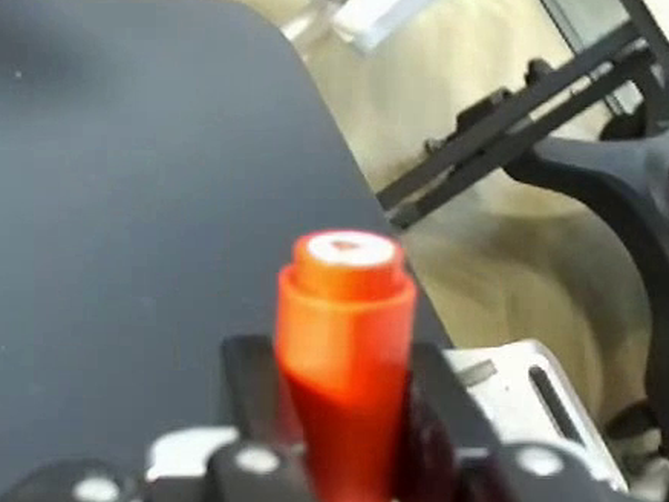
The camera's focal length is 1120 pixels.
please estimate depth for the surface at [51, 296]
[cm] Roughly 52.2 centimeters.
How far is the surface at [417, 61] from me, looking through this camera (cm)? I'd estimate 272.6 centimeters.
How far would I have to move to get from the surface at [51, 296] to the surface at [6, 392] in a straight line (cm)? That's roughly 6.2 centimeters.
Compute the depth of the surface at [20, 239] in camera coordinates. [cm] 52.4 centimeters or so.
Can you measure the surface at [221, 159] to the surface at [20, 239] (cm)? They're about 17.1 centimeters apart.
